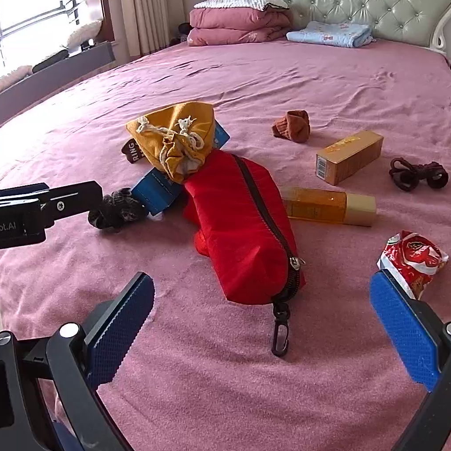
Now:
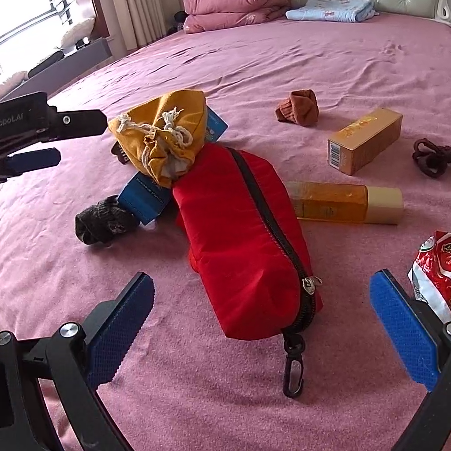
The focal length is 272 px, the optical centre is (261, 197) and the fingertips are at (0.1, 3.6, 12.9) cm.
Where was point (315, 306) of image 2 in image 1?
[299, 282]
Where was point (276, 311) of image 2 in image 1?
[269, 279]
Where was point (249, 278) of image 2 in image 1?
[248, 252]
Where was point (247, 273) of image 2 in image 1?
[246, 248]
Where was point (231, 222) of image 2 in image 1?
[234, 211]
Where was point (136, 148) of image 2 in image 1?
[154, 147]
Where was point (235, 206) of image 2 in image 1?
[237, 200]
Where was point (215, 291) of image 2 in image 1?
[220, 262]
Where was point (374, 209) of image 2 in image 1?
[351, 212]
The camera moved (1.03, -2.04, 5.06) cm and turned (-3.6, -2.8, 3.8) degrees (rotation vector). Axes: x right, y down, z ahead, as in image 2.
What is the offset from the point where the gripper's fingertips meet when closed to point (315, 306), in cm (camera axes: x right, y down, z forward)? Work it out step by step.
Match in image 1: (299, 282)
Lens distortion: too large to triangulate
Depth by eye ≈ 17.0 cm
Right of the camera ≈ 3.6 cm
Down from the camera ≈ 7.3 cm
From the fingertips = (right, down, depth) - fingertips = (3.6, 7.3, 17.0) - (0.1, 3.6, 12.9) = (3.5, 3.7, 4.1) cm
Between the fingers? no
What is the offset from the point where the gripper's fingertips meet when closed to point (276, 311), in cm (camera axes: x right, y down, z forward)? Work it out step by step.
Match in image 1: (269, 279)
Lens distortion: too large to triangulate
Depth by eye ≈ 15.8 cm
Right of the camera ≈ 1.0 cm
Down from the camera ≈ 7.1 cm
From the fingertips = (right, down, depth) - fingertips = (1.0, 7.1, 15.8) - (0.1, 3.6, 12.9) = (0.9, 3.5, 2.9) cm
Between the fingers? no
